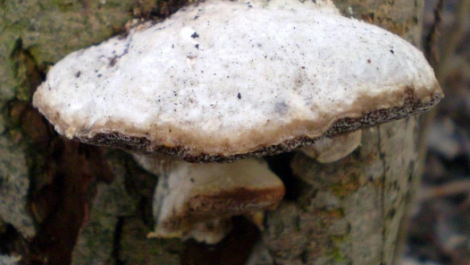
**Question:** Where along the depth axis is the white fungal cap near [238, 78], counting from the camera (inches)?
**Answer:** 6.0

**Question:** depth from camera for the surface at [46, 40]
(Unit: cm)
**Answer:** 19.7

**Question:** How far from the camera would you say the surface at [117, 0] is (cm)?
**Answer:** 19.2

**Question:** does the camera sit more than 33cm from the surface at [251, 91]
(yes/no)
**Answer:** No

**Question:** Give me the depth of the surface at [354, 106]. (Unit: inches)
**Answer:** 5.9

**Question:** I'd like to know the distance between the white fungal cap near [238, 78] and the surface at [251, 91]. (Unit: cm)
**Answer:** 0.5

